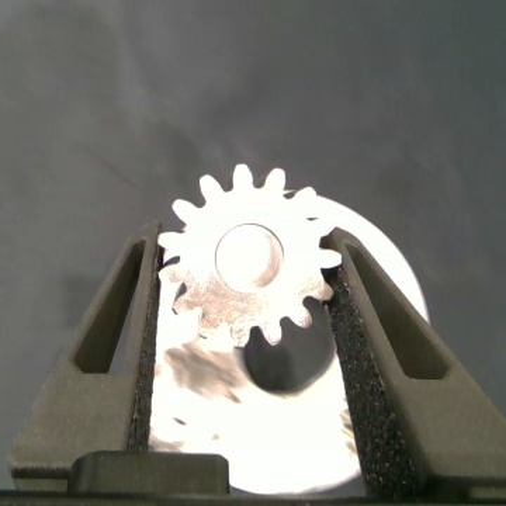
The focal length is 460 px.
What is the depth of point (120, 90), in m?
0.210
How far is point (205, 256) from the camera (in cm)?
10.6
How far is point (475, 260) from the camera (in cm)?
23.8
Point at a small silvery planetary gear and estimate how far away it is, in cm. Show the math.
Location: (250, 264)
Edges: (174, 282), (331, 229)
Size in pixels = √((331 − 174)² + (282 − 229)²) = 166 px
Actual size ≈ 3.9 cm
Depth = focal length × actual size ÷ size in pixels = 460 × 3.9 ÷ 166 = 10.8 cm
